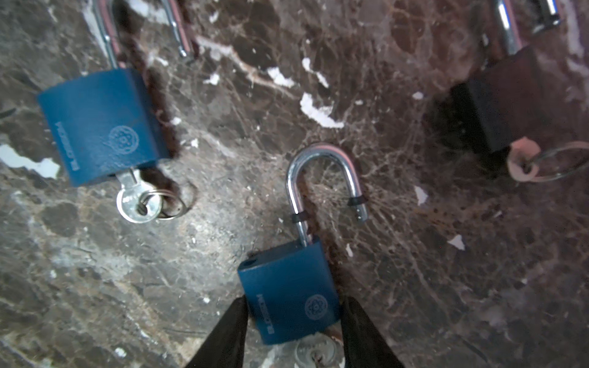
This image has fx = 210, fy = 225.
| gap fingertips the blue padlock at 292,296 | 0.5 inches |
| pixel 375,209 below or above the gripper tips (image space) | above |
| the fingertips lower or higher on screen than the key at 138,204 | lower |
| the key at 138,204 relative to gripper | 2.5 inches left, then 1.7 inches up, then 0.6 inches forward |
